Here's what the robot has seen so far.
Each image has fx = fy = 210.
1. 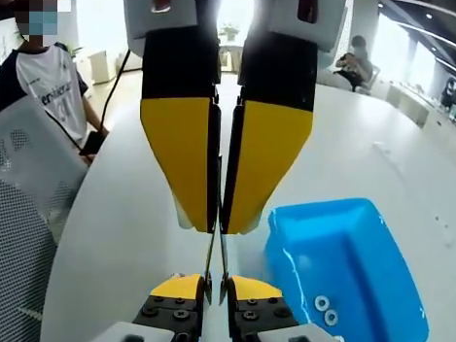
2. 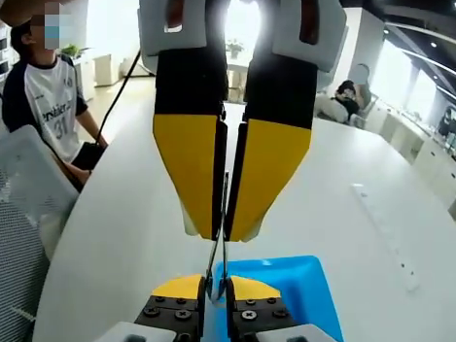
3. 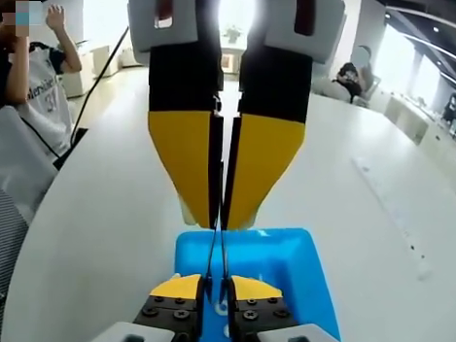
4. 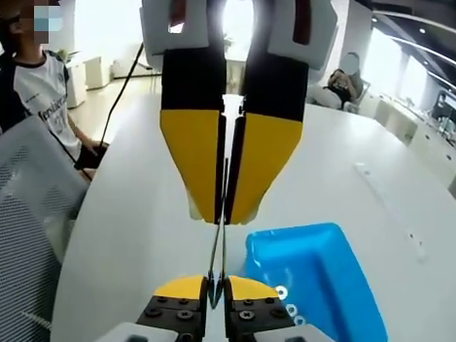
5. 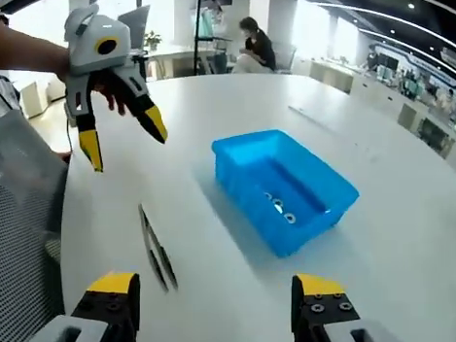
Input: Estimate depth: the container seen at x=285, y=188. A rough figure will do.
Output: About 0.29 meters.
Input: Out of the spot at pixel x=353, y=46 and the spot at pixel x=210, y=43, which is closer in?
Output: Pretty sure it's the spot at pixel x=210, y=43.
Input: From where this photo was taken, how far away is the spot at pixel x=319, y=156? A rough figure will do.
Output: Maybe 0.37 meters.
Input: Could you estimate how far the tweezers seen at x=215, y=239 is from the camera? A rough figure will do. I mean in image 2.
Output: 0.08 meters, roughly.
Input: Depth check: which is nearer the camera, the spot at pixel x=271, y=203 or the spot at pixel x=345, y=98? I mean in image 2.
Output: That's the spot at pixel x=271, y=203.
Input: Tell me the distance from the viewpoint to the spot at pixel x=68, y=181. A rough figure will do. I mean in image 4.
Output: Roughly 0.25 meters.
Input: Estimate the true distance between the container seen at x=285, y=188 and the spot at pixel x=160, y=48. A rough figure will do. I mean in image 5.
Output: 3.14 meters
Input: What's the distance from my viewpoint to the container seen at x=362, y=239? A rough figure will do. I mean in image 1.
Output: I'd say 0.18 meters.
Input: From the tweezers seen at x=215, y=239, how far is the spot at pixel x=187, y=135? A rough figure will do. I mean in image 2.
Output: Straight line: 0.04 meters.
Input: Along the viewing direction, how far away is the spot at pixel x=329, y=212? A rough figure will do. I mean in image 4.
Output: Somewhere near 0.31 meters.
